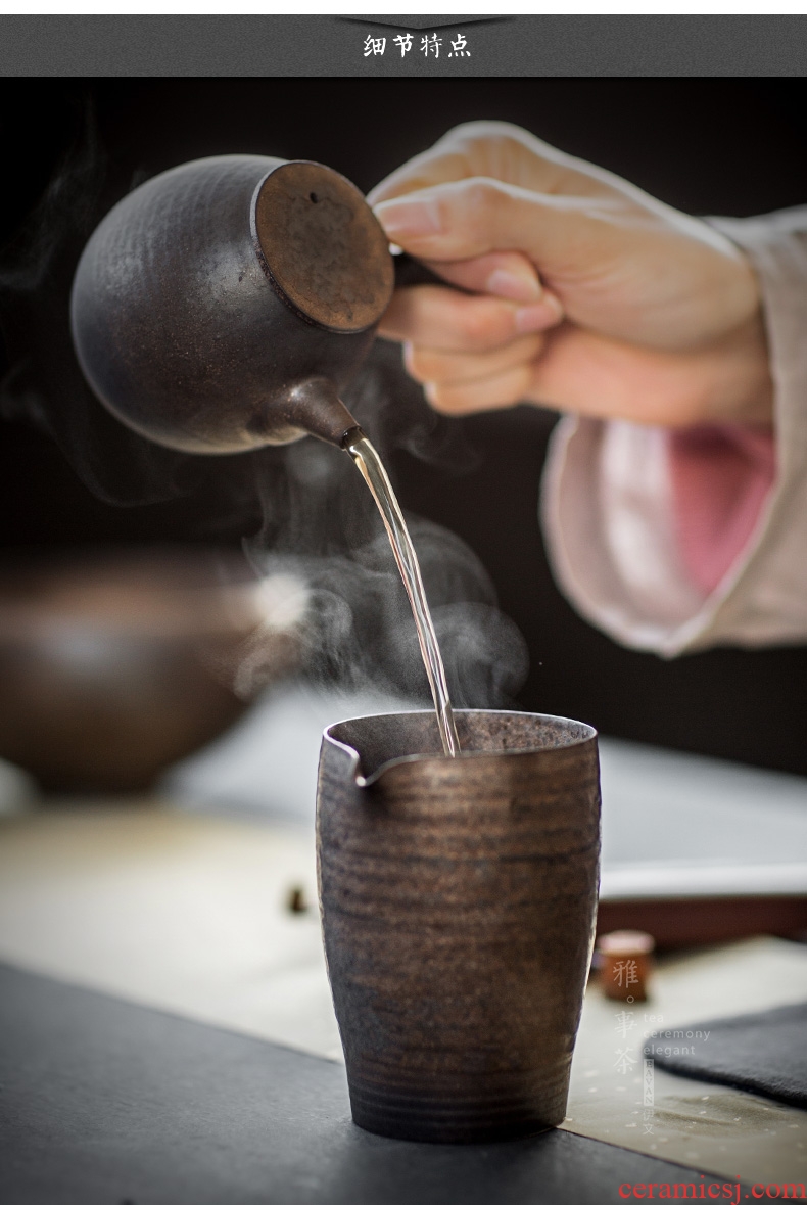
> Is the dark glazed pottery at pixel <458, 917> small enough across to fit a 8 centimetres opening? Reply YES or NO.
YES
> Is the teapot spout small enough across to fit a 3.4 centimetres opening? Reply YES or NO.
YES
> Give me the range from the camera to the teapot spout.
about 47.2 centimetres
